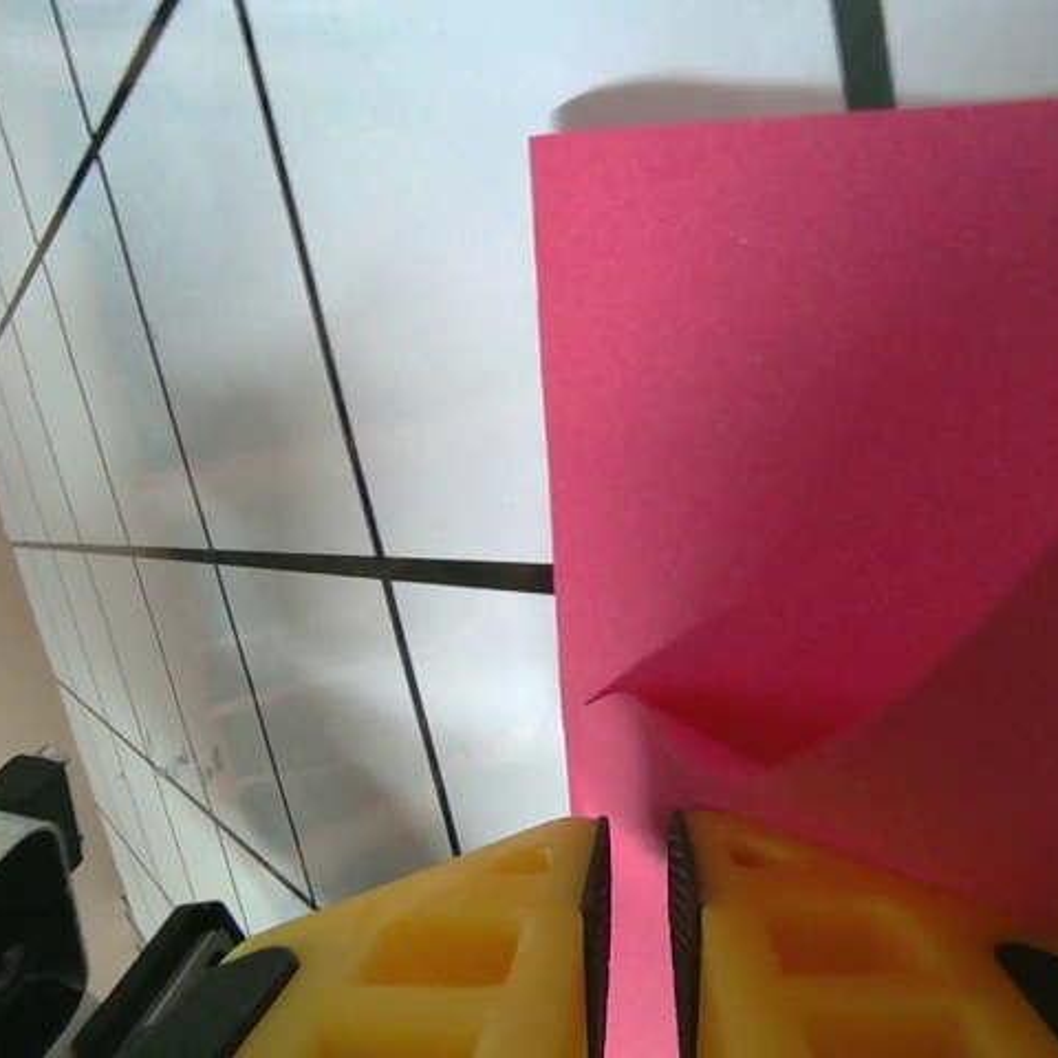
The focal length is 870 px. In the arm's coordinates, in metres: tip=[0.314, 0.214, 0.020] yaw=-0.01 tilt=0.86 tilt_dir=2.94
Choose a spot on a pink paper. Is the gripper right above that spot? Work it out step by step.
Pink paper: pixel (940, 424)
Going straight down, the gripper lands at: (665, 846)
Offset right in the image: about 0.027 m
Offset up in the image: about 0.049 m
Image right, in the arm's axes = (cos(yaw), sin(yaw)) = (cos(-0.01), sin(-0.01)) = (1.000, -0.010)
Image up, in the arm's axes = (-sin(yaw), cos(yaw)) = (0.010, 1.000)
Move = offset right * image right + offset up * image up = 0.027 * (1.000, -0.010) + 0.049 * (0.010, 1.000) = (0.027, 0.049) m
Target = tip + move = (0.314, 0.214) + (0.027, 0.049) = (0.341, 0.263) m
Distance to move = sqrt(0.027^2 + 0.049^2) = 0.056 m
Lined up (within 0.02 m)? 0.056 >= 0.02, so no
